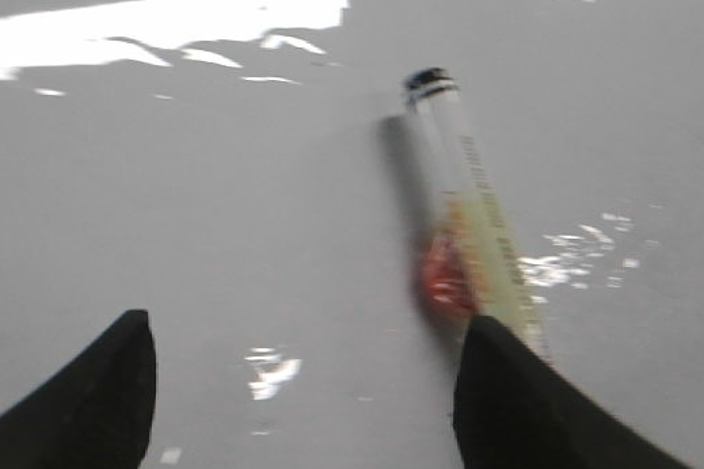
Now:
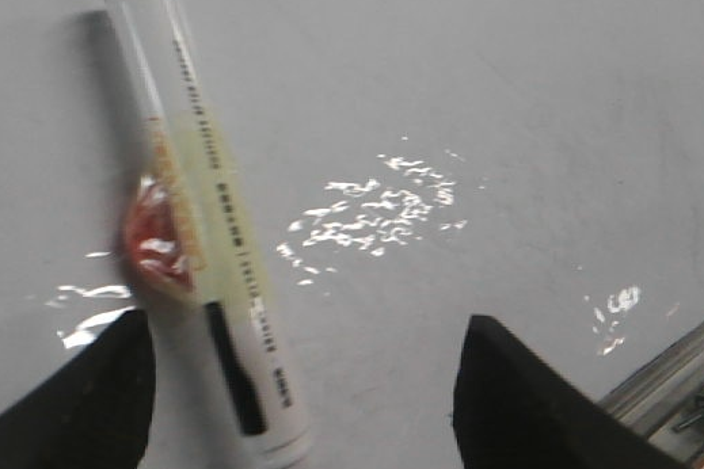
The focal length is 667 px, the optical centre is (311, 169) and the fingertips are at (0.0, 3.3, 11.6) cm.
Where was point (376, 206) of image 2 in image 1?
[599, 256]
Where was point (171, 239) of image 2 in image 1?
[463, 279]
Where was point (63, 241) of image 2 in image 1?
[378, 281]
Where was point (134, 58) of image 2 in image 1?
[433, 150]
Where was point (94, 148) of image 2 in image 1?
[394, 215]
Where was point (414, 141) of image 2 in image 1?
[628, 200]
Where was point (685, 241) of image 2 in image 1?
out of view
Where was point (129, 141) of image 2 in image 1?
[418, 210]
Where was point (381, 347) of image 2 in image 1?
[616, 377]
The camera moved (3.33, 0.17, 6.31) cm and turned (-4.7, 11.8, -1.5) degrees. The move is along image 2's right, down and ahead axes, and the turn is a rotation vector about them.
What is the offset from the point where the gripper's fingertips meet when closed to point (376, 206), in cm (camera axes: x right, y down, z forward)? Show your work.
Same point in image 1: (599, 256)
Lens distortion: small
With the camera's turn undone = (599, 256) rotated by (4.7, -11.8, 1.5) degrees = (444, 202)
Parallax in x = 444 - 376 = 68 px
Pixels from centre = 444 - 311 = 133 px
Depth = (focal length · move right - pixels from centre · move ahead) / parallax = (667 · 3.33 - 133 · 6.31) / 68 = (2221.11 - 839.23) / 68 = 1381.88 / 68 = 20.3 cm
Right of the camera = (x - centre x) · depth / focal length = (376 - 311) · 20.3 / 667 = 2.0 cm
Down from the camera = (y - centre y) · depth / focal length = (206 - 169) · 20.3 / 667 = 1.1 cm
Offset = (right, down, depth) - fingertips = (2.0, 1.1, 20.3) - (0.0, 3.3, 11.6) = (2.0, -2.2, 8.7) cm
Would the fingertips close on that exact spot? no
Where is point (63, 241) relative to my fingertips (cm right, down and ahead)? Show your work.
Same point in image 1: (378, 281)
Lens distortion: small
With the camera's turn undone = (378, 281) rotated by (4.7, -11.8, 1.5) degrees = (238, 225)
Parallax in x = 238 - 63 = 175 px
Pixels from centre = 238 - 311 = -73 px
Depth = (focal length · move right - pixels from centre · move ahead) / parallax = (667 · 3.33 - (-73) · 6.31) / 175 = (2221.11 - (-460.63)) / 175 = 2681.74 / 175 = 15.3 cm
Right of the camera = (x - centre x) · depth / focal length = (63 - 311) · 15.3 / 667 = -5.7 cm
Down from the camera = (y - centre y) · depth / focal length = (241 - 169) · 15.3 / 667 = 1.7 cm
Offset = (right, down, depth) - fingertips = (-5.7, 1.7, 15.3) - (0.0, 3.3, 11.6) = (-5.7, -1.6, 3.7) cm
Would the fingertips close on that exact spot? no
